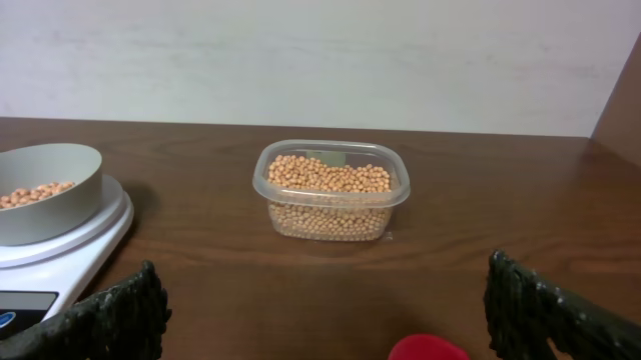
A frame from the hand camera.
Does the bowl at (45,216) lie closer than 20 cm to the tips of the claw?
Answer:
Nope.
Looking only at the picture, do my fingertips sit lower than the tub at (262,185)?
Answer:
Yep.
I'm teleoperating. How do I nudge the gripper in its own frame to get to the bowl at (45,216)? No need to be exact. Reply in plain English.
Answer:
Go 22 cm left, 7 cm down and 15 cm forward.
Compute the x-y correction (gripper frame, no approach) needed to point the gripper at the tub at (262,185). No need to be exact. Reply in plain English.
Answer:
Aligning the claw with the tub at (262,185) in the gripper frame takes 5 cm left and 6 cm down.
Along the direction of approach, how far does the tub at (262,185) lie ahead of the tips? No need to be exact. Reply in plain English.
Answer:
About 21 cm, forward only.
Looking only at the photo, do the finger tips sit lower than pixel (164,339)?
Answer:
Nope.
